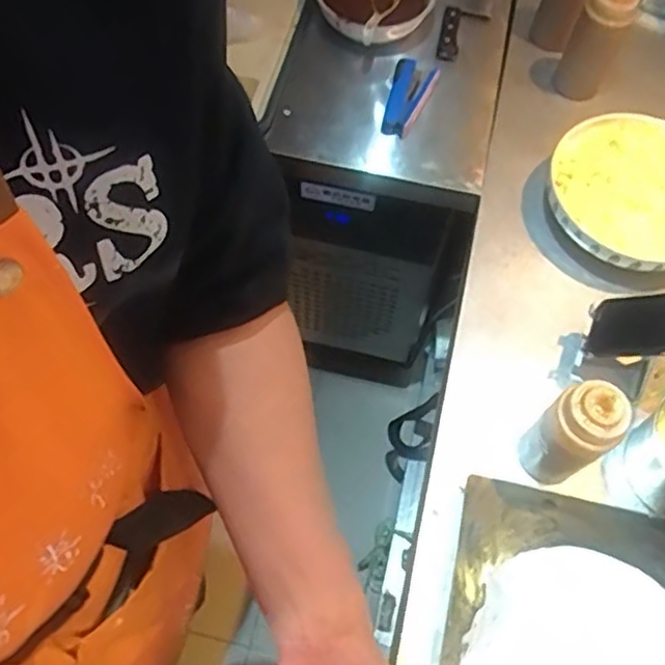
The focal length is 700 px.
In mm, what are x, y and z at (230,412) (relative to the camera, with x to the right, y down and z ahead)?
(-67, 52, 464)

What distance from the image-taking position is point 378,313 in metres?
1.310

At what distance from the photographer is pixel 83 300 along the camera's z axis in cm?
30.5

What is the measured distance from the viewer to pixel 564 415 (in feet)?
2.131

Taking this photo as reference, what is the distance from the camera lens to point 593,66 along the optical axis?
1.148m

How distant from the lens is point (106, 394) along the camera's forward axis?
0.352 m

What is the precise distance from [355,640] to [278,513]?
92mm

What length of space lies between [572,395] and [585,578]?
0.623 ft

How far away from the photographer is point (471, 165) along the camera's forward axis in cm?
91.4

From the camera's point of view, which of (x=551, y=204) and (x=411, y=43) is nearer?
(x=551, y=204)

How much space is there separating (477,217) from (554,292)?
0.138 m

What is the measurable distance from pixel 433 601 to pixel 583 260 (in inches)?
17.48

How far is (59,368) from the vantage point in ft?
1.004

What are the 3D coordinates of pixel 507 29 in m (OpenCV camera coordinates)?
(0.260, -0.448, 1.028)

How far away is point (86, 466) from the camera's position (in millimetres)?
356

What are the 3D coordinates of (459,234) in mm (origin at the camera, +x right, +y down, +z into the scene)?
(185, -143, 1023)

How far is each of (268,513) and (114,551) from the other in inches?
4.22

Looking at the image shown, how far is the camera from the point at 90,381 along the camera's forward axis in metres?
0.332

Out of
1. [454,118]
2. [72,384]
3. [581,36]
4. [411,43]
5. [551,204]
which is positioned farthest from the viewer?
[581,36]

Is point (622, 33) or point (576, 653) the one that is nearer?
point (576, 653)

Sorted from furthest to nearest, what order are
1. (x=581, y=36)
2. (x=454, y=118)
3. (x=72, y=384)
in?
(x=581, y=36)
(x=454, y=118)
(x=72, y=384)

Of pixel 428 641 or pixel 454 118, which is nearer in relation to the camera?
pixel 428 641

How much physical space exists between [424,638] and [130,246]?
0.549 meters
